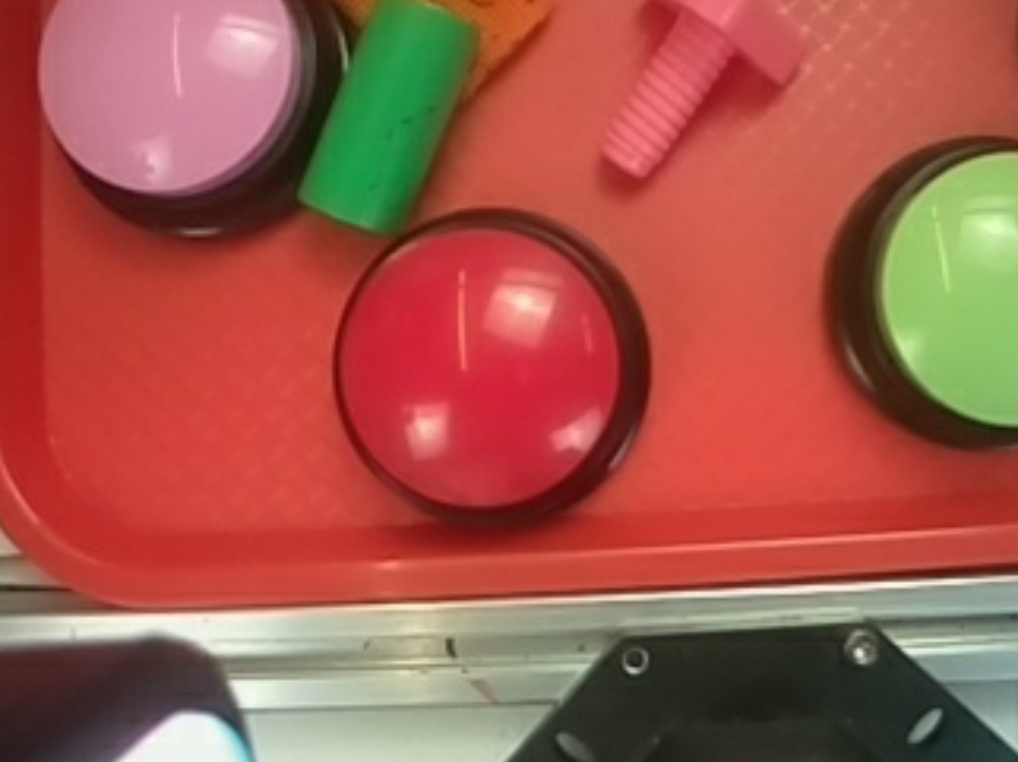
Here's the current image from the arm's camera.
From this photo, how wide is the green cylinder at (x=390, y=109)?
Roughly 2.8 centimeters.
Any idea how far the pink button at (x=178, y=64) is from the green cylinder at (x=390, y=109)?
Approximately 5.7 centimeters.
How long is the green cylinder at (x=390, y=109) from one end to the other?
Estimated 6.1 centimeters.
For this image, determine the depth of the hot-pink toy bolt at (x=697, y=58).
Somewhere near 27.6 centimeters.
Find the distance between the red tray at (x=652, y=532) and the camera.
The red tray at (x=652, y=532) sits about 28.9 centimeters away.
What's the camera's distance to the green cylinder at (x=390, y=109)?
Looks like 26.9 centimeters.
